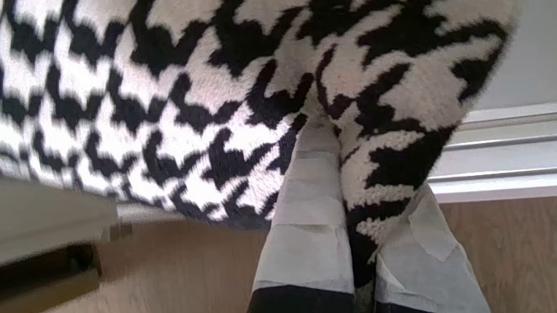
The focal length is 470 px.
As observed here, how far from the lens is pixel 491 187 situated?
579 millimetres

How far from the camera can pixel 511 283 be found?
0.64 meters

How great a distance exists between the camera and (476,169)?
1.916ft

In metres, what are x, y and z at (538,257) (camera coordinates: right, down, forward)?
(0.357, 0.139, 0.624)

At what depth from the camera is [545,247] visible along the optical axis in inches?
24.36

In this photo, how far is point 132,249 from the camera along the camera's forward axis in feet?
2.94

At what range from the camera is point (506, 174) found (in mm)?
563

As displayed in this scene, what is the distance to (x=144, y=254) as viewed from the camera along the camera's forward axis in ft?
2.91

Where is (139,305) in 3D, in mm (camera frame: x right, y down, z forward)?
(-260, 281, 903)

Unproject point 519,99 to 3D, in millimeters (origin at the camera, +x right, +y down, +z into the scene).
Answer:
(78, -18, 147)

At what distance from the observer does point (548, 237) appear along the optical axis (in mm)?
617

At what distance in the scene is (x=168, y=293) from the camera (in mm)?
874
